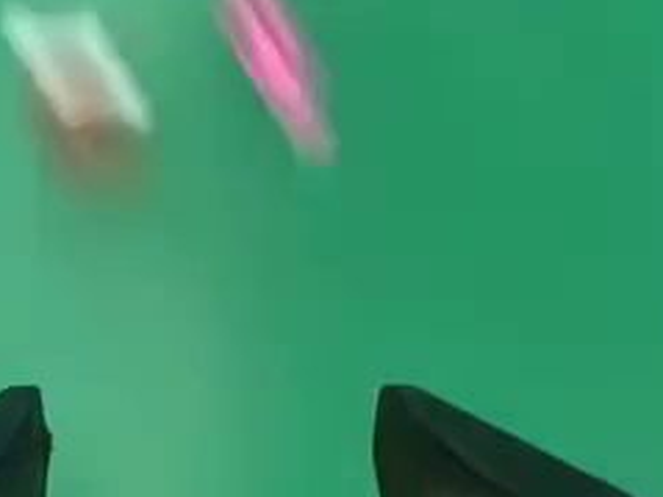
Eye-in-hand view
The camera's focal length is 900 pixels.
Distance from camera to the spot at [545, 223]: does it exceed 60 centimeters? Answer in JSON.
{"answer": false}
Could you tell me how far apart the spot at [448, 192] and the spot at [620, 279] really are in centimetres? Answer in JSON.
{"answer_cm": 5.1}
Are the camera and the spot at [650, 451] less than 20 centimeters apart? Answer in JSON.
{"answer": false}
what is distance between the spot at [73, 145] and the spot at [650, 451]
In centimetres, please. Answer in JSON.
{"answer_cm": 17.9}
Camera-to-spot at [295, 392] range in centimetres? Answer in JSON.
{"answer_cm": 25.5}
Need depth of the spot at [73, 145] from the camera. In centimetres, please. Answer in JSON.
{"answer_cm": 23.4}
